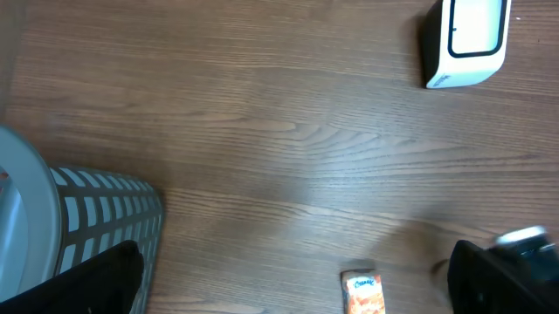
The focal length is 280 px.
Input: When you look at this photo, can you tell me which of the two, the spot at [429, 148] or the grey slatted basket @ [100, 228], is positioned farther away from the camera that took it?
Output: the spot at [429, 148]
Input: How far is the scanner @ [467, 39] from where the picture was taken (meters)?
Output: 0.377 meters
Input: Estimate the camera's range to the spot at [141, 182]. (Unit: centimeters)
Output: 39.2 centimeters
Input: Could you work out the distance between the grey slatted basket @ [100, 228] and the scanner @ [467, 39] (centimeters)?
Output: 48.3 centimeters
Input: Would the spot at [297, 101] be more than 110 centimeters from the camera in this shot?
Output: no
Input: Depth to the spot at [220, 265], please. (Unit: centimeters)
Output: 43.3 centimeters
